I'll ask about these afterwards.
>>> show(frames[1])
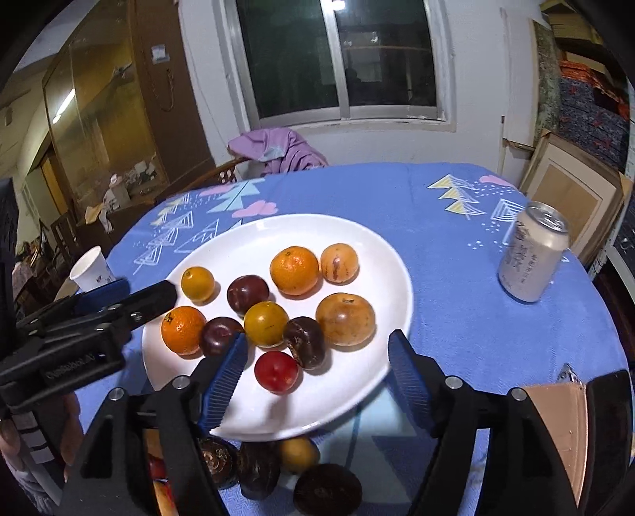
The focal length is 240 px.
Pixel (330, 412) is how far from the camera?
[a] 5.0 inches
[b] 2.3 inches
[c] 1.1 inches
[a]

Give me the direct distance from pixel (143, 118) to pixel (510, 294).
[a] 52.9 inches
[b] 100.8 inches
[a]

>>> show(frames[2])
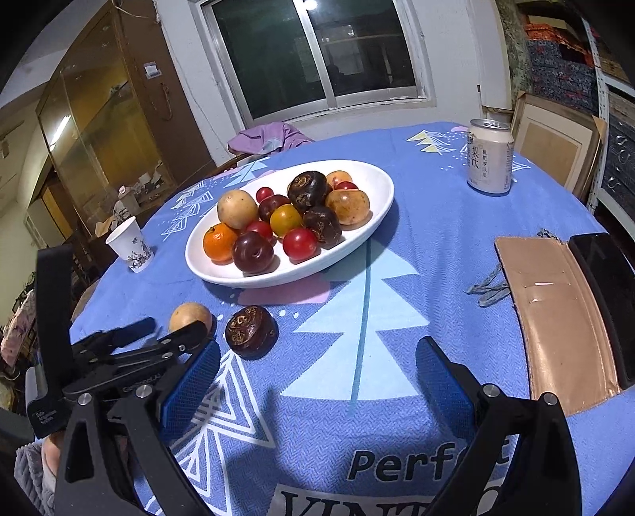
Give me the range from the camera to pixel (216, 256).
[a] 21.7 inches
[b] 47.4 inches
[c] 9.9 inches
[c]

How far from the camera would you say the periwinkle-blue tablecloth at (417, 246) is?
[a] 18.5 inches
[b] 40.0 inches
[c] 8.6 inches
[c]

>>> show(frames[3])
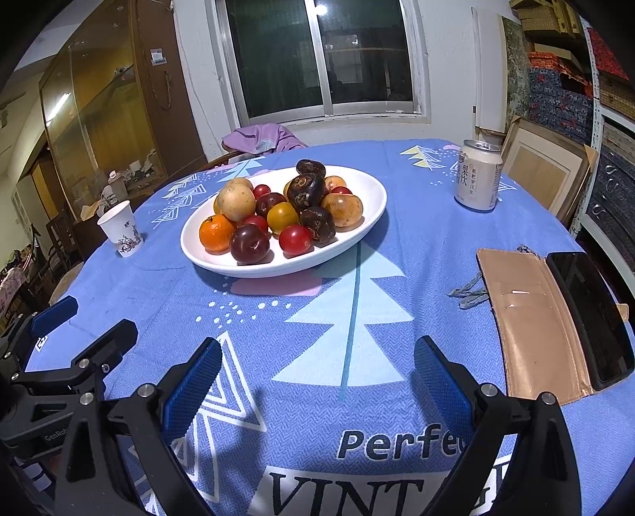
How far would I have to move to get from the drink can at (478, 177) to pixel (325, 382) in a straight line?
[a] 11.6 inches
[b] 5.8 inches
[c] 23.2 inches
[a]

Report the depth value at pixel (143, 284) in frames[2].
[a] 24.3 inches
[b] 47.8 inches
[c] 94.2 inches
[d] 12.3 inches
[d]

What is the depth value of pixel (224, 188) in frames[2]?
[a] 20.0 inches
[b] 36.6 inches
[a]

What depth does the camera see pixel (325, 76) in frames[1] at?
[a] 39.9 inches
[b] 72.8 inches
[a]

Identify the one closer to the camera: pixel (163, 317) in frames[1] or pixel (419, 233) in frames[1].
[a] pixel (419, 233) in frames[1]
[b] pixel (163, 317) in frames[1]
[b]

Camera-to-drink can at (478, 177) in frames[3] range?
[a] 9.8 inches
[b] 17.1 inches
[a]

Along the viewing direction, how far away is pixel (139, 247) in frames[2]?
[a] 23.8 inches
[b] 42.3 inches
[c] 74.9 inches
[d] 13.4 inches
[d]

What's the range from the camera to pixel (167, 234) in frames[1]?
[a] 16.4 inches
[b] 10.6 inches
[a]

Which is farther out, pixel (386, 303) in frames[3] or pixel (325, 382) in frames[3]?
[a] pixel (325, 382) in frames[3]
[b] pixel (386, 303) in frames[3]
[b]

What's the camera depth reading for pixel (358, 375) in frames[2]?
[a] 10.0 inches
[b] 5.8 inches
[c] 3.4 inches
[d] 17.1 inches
[b]

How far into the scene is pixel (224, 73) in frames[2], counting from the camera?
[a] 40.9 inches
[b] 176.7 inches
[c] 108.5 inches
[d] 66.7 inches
[a]

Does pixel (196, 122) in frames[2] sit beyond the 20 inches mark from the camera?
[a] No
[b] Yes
[b]

